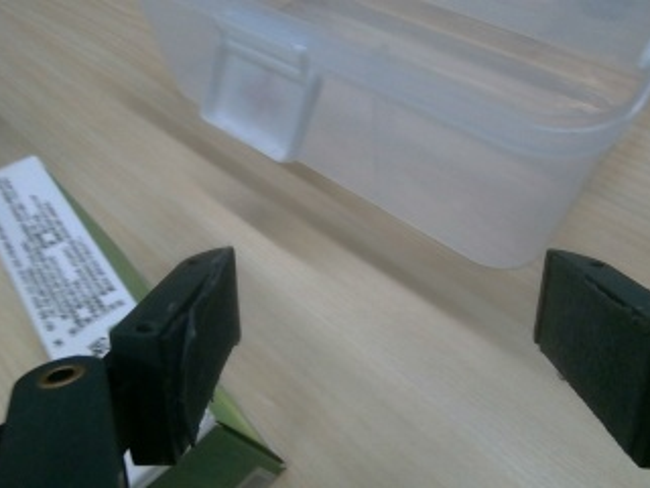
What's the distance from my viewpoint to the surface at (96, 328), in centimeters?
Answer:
13.3
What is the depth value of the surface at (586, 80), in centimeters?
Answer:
31.2
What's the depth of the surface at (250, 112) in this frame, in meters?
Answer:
0.230
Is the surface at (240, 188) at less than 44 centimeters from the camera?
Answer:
yes
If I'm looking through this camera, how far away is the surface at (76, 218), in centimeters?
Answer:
16.1
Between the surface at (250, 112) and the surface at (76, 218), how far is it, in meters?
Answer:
0.104
